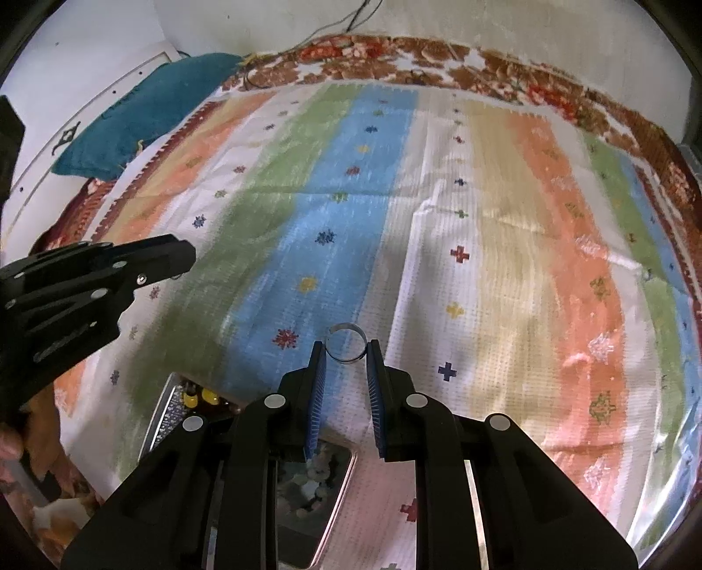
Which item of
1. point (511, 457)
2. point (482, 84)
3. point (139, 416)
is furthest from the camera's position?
point (482, 84)

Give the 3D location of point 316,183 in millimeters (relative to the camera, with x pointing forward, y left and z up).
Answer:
(329, 43, 133)

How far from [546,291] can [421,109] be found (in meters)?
0.386

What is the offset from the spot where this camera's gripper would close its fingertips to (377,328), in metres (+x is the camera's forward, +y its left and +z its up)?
(0.098, -0.022, 0.001)

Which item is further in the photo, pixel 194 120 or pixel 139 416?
pixel 194 120

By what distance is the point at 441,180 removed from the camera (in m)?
0.306

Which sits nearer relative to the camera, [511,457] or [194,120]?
[511,457]

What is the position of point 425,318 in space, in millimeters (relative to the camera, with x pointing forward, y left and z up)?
(225, -65, -27)

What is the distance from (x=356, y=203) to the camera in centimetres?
30.2

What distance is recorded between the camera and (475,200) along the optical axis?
0.930 feet

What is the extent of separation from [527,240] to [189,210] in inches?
17.54

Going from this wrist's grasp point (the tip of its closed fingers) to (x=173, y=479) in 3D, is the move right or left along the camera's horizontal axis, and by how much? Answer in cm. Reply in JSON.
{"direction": "left", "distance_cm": 4.4}

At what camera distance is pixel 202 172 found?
1.252 feet

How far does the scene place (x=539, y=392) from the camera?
0.180m

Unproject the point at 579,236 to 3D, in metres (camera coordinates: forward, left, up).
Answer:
(0.249, -0.294, 0.064)

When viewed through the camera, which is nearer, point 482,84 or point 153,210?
point 153,210

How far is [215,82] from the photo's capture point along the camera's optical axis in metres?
0.592

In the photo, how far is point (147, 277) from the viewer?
100 mm

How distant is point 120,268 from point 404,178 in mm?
310

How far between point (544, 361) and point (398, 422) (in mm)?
203

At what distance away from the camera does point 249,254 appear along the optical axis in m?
0.285

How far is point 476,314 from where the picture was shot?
8.70 inches

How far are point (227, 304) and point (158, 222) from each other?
8.65 inches

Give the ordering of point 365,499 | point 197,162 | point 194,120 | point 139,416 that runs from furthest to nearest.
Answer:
point 194,120, point 197,162, point 139,416, point 365,499

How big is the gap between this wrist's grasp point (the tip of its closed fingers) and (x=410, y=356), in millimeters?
96

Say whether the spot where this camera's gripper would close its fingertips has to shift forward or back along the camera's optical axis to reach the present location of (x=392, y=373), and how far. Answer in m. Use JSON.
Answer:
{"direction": "back", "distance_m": 0.032}

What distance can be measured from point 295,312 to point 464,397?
0.165 metres
